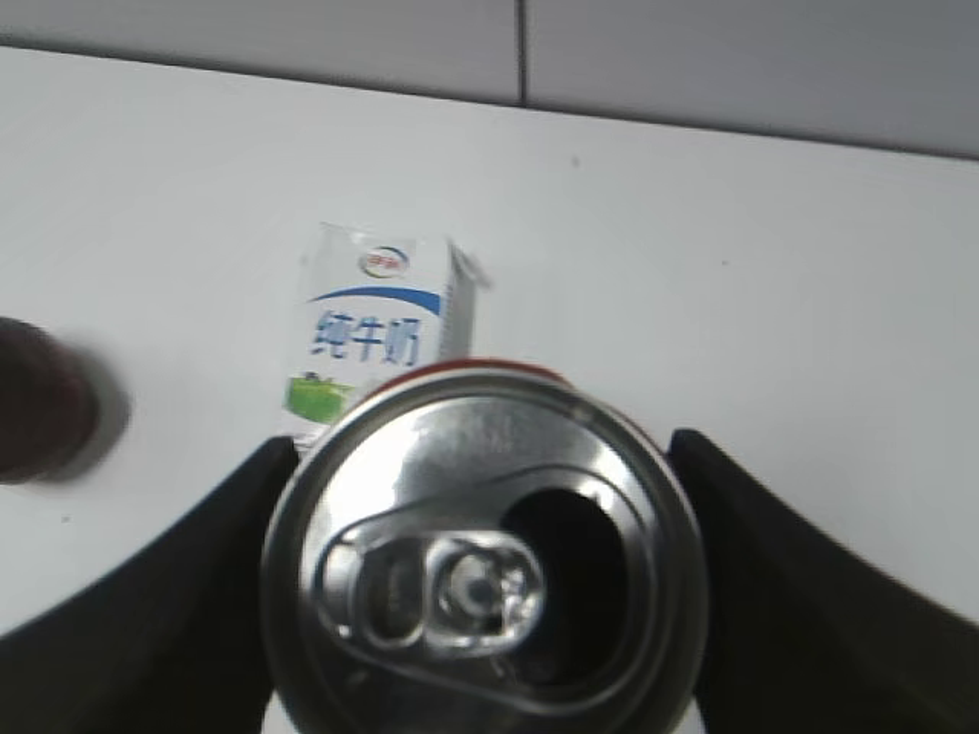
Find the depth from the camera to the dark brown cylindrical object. Around 0.316 m
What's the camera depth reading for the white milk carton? Around 0.323 m
